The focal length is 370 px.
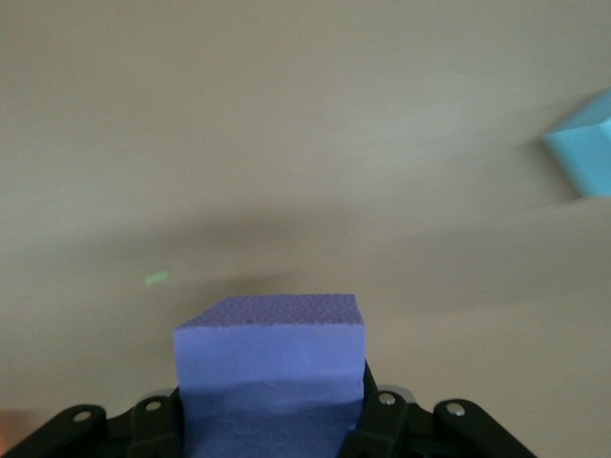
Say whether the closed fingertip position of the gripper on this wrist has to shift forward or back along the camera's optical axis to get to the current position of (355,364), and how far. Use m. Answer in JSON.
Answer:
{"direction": "back", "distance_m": 0.051}

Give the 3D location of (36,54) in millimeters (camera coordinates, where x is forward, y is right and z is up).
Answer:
(278, -206, 133)

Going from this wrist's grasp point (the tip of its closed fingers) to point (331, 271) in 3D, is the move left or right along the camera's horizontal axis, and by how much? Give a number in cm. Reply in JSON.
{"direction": "right", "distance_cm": 3.0}

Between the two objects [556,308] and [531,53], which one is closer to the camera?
[531,53]

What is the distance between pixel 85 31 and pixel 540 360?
17.45 inches

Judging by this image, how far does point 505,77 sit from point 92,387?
0.418 metres

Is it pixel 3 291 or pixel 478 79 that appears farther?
pixel 3 291

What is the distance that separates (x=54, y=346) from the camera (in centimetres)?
31.1

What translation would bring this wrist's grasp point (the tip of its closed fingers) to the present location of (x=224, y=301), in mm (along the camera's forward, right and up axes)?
(1, -26, 28)

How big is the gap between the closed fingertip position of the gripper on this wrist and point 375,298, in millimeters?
150

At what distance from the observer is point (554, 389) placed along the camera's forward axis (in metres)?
0.306

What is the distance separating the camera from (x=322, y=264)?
296 mm

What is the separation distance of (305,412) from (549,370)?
284 millimetres

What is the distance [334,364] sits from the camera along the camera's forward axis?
0.112 m

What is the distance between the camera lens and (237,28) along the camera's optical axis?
27.2cm

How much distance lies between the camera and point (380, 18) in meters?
0.269

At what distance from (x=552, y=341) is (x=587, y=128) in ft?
0.564

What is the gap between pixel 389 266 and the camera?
29.5 centimetres

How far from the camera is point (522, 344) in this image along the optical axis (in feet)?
0.987

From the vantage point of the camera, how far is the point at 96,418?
0.342 feet

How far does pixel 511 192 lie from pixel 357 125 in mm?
130

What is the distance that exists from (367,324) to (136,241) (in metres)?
0.198

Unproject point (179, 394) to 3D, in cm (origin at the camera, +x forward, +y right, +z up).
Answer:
(11.9, -4.1, -5.3)

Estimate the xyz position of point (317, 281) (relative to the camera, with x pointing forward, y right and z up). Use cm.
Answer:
(29.8, 0.8, -4.1)
